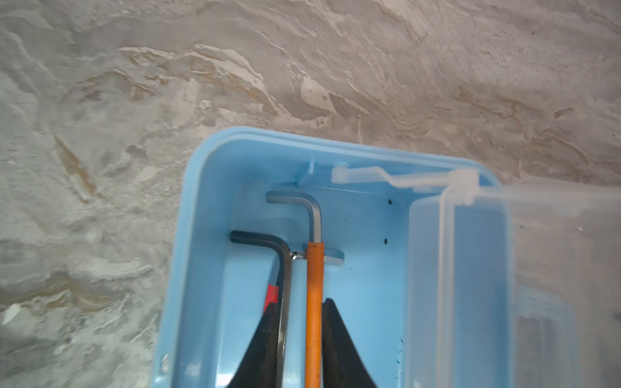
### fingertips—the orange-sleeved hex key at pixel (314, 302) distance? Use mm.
51 millimeters

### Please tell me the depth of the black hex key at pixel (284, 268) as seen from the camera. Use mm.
149 millimeters

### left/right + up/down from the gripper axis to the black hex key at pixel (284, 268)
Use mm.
left 6 millimeters, then down 25 millimeters

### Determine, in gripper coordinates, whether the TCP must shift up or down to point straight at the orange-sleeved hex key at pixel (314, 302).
down

